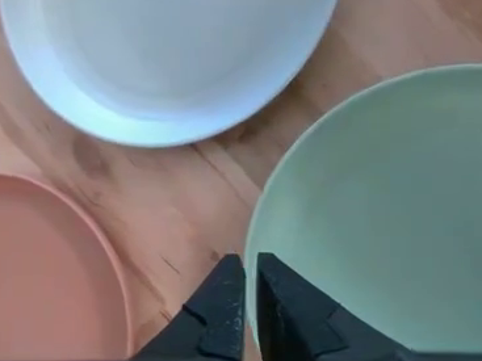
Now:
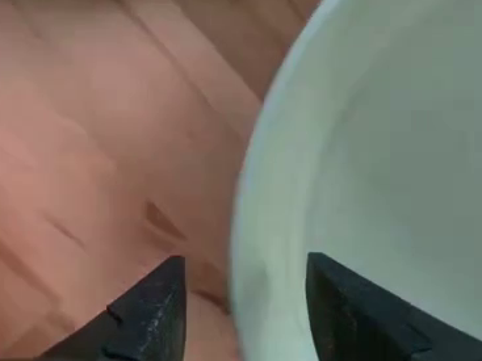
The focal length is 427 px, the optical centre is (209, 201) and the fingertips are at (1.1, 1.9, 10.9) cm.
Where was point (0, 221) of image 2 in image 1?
[139, 258]
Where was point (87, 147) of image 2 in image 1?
[183, 222]
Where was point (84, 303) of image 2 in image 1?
[176, 304]
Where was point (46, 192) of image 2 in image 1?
[162, 244]
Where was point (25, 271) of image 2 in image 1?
[149, 284]
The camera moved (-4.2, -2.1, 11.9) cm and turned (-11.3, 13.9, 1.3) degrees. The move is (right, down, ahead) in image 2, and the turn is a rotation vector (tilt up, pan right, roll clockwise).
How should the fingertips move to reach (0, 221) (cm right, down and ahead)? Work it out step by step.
In image 1: (139, 258)
Lens distortion: small
Corrected for the turn = (139, 258) rotated by (11.3, -13.9, -1.3) degrees = (27, 177)
Shift in y = 177 - 221 = -44 px
Pixels from centre = 177 - 201 = -24 px
Depth = (focal length * move down - pixels from centre * move ahead) / shift = (427 * (-2.1) - (-24) * 11.9) / (-44) = (-896.7 - (-285.6)) / (-44) = -611.1 / (-44) = 13.9 cm
Right of the camera = (x - centre x) * depth / focal length = (0 - 209) * 13.9 / 427 = -6.8 cm
Down from the camera = (y - centre y) * depth / focal length = (221 - 201) * 13.9 / 427 = 0.7 cm
Offset = (right, down, depth) - fingertips = (-6.8, 0.7, 13.9) - (1.1, 1.9, 10.9) = (-7.9, -1.2, 3.0) cm
Between the fingers? no
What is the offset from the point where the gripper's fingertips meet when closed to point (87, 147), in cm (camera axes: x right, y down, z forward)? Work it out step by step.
In image 1: (183, 222)
Lens distortion: small
Corrected for the turn = (183, 222) rotated by (11.3, -13.9, -1.3) degrees = (74, 138)
Shift in x = 74 - 87 = -13 px
Pixels from centre = 74 - 209 = -135 px
Depth = (focal length * move right - pixels from centre * move ahead) / shift = (427 * (-4.2) - (-135) * 11.9) / (-13) = (-1793.4 - (-1606.5)) / (-13) = -186.9 / (-13) = 14.4 cm
Right of the camera = (x - centre x) * depth / focal length = (87 - 209) * 14.4 / 427 = -4.1 cm
Down from the camera = (y - centre y) * depth / focal length = (147 - 201) * 14.4 / 427 = -1.8 cm
Offset = (right, down, depth) - fingertips = (-4.1, -1.8, 14.4) - (1.1, 1.9, 10.9) = (-5.2, -3.7, 3.5) cm
Between the fingers? no
